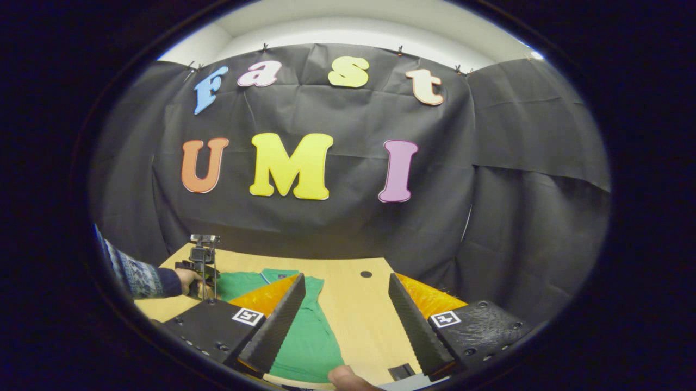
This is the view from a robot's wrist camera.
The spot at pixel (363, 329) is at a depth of 0.39 meters.
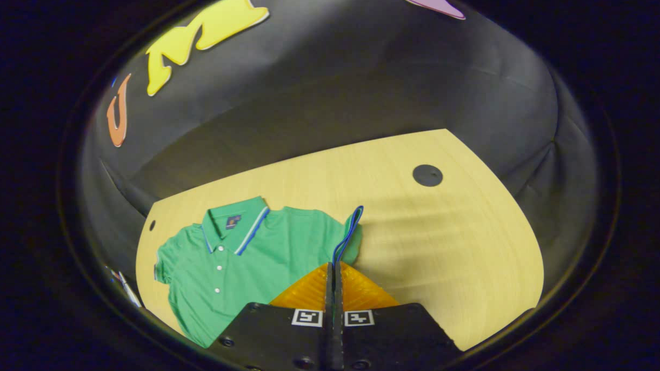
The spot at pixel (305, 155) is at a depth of 0.40 meters.
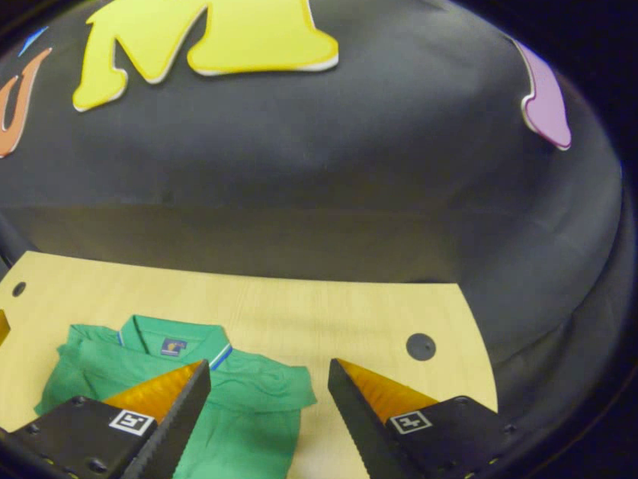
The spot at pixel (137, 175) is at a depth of 0.24 meters.
